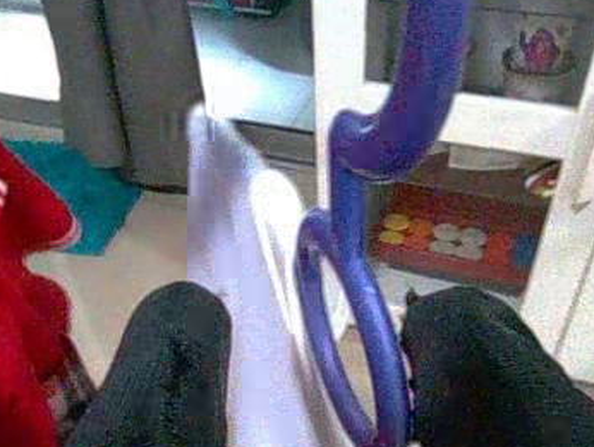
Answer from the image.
* **the surface at (x=96, y=98) to the surface at (x=335, y=76) dist:** 568 mm
* **depth of the surface at (x=442, y=226):** 1119 mm
* **line length the surface at (x=546, y=42) to the surface at (x=442, y=226):** 404 mm
* **camera-to-surface at (x=110, y=410) distance:** 68 mm
* **viewer distance to the surface at (x=335, y=76):** 808 mm
* **closer to camera (the surface at (x=96, y=98) vs the surface at (x=546, y=42)):** the surface at (x=546, y=42)
* **the surface at (x=212, y=348) distance to camera:** 82 mm
